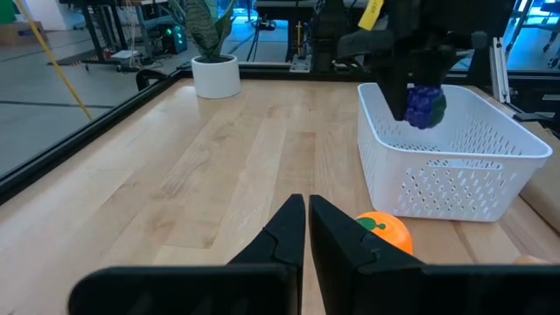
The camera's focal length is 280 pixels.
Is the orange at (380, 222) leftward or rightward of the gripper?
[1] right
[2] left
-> [1] right
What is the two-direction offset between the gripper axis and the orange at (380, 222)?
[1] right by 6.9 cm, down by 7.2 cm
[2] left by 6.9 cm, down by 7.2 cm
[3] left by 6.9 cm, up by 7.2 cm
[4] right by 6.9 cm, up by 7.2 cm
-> [1] right by 6.9 cm, down by 7.2 cm
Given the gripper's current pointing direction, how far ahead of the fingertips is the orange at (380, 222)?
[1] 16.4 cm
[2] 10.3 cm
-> [2] 10.3 cm
